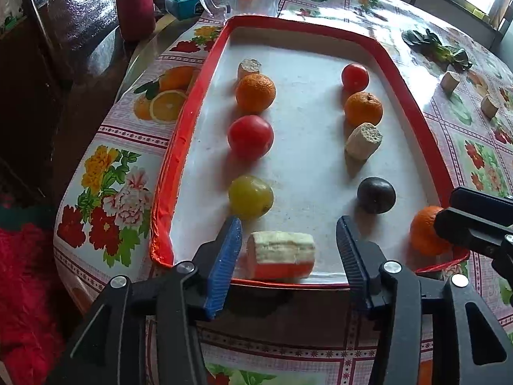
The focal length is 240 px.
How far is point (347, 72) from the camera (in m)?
0.228
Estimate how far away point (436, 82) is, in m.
0.321
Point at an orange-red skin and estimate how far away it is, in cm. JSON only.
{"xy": [281, 256], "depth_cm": 11.4}
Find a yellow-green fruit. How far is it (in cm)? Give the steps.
Position in the image: (250, 196)
Endpoints: (228, 197), (274, 197)
Apparent size = 274 - 228 = 46 px
True size ~ 2.7 cm
Distance from the camera = focal length * true size / apparent size = 240 * 2.7 / 46 = 14.1 cm
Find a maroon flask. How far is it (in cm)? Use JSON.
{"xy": [134, 3], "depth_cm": 27.1}
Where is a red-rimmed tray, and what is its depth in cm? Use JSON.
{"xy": [391, 75], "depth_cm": 25.7}
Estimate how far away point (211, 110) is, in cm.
19.7
